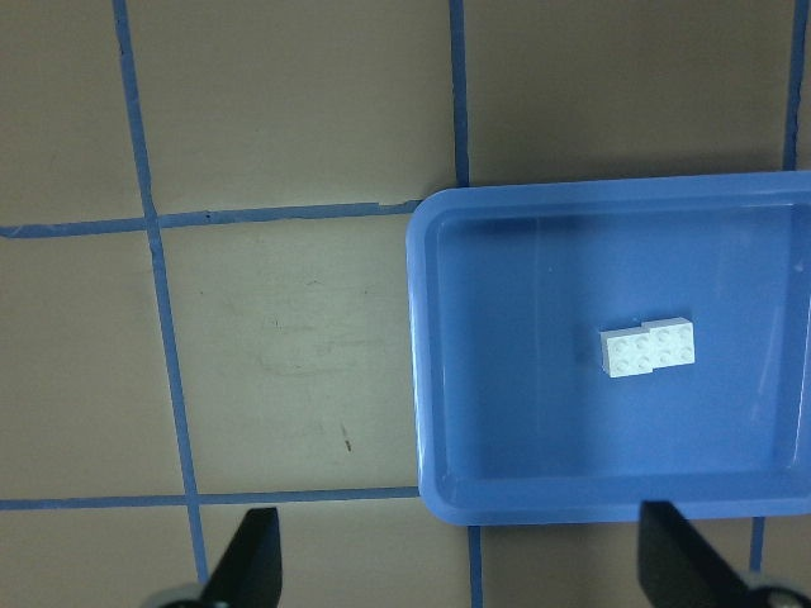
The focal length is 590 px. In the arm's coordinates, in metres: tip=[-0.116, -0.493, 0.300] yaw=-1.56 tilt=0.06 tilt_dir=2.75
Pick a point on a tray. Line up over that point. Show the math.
Tray: at (522, 271)
Going straight down, the gripper lands at: (437, 313)
Offset right in the image ≈ 0.067 m
Offset up in the image ≈ 0.031 m
Image right, in the arm's axes = (cos(yaw), sin(yaw)) = (cos(-1.56), sin(-1.56)) = (0.011, -1.000)
Image up, in the arm's axes = (-sin(yaw), cos(yaw)) = (1.000, 0.011)
Move = offset right × image right + offset up × image up = 0.067 × (0.011, -1.000) + 0.031 × (1.000, 0.011) = (0.032, -0.067) m
Goal = tip + move = (-0.116, -0.493) + (0.032, -0.067) = (-0.084, -0.560) m
Distance to move = √(0.032² + (-0.067)²) = 0.074 m
Lined up already (within 0.02 m)? 0.074 ≥ 0.02, so no
